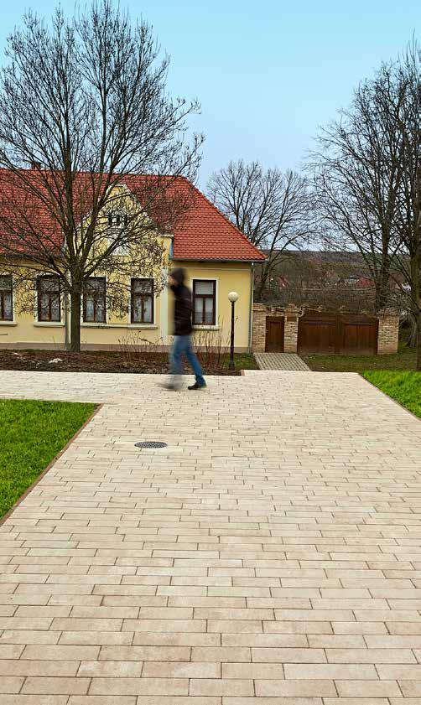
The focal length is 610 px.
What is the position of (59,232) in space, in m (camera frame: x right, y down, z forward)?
(-4.91, -3.89, 19.78)

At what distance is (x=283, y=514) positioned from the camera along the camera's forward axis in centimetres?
529

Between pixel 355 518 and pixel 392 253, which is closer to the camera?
pixel 355 518

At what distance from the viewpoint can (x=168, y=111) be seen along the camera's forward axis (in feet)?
61.4

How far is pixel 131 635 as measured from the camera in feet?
11.1

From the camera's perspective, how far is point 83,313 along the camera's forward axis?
82.5 feet

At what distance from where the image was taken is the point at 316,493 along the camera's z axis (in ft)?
19.2

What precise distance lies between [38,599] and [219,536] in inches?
59.6

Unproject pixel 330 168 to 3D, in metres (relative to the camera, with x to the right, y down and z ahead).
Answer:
(4.93, -7.53, 24.98)

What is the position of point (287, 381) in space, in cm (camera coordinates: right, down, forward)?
(163, 61, 1296)

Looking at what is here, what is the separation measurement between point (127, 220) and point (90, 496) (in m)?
14.6

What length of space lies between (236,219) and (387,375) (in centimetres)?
3688

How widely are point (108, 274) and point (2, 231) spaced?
414 centimetres

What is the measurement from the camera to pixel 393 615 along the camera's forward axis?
144 inches

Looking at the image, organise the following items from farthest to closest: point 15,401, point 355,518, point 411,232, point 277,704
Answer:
point 411,232 → point 15,401 → point 355,518 → point 277,704

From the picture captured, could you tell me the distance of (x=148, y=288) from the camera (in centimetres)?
2511

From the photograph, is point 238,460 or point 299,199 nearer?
point 238,460

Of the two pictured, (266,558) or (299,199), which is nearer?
(266,558)

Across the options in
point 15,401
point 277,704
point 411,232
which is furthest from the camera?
point 411,232

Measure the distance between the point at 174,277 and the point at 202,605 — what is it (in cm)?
660

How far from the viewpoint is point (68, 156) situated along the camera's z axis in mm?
18484

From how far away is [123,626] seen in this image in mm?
3477

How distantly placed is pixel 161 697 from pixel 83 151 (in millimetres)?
17921
